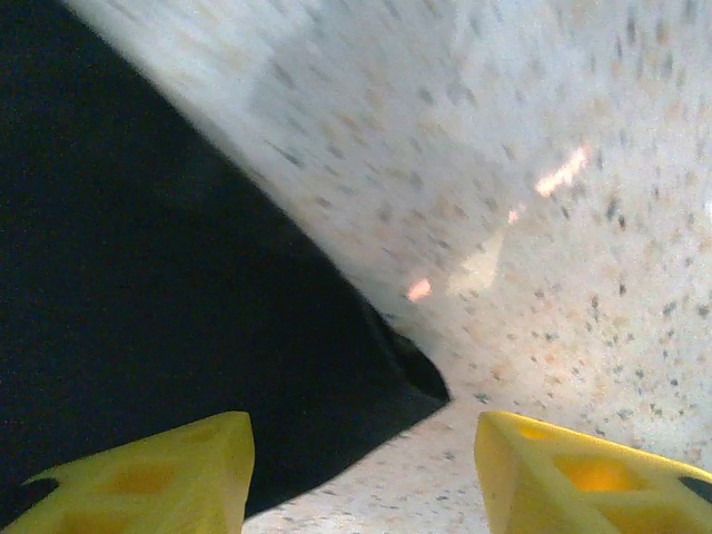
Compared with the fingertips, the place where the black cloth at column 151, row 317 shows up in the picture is higher.
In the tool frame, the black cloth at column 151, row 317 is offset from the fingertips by 2 inches to the left, 0 inches up and 1 inch forward.
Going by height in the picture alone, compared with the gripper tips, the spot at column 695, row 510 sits lower.
